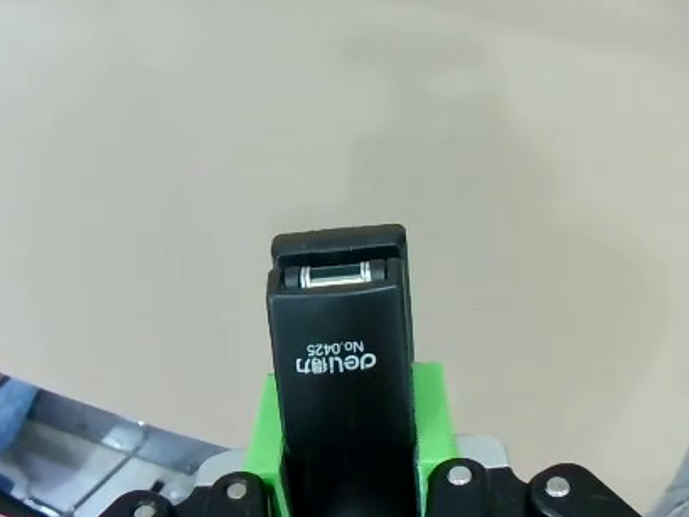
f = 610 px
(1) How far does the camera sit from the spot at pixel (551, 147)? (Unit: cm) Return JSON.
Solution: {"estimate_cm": 34.8}
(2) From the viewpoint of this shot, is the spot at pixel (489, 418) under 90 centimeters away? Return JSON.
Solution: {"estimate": true}
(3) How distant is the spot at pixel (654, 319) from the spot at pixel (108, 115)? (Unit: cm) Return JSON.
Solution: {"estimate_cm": 39.1}
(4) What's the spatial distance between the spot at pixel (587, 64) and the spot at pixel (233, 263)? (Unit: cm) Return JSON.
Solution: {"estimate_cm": 25.9}
